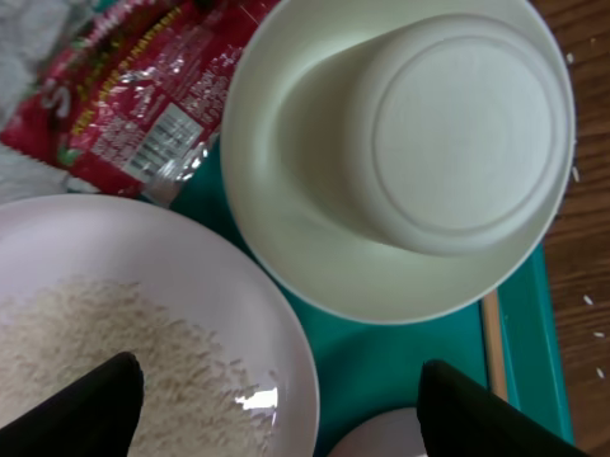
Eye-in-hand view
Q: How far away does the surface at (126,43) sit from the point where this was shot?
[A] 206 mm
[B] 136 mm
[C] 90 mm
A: B
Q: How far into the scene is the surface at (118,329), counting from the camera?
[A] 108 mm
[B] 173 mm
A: B
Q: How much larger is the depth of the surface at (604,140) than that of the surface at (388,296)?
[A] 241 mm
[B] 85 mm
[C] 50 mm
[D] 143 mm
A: C
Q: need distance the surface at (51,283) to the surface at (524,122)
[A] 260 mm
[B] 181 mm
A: B
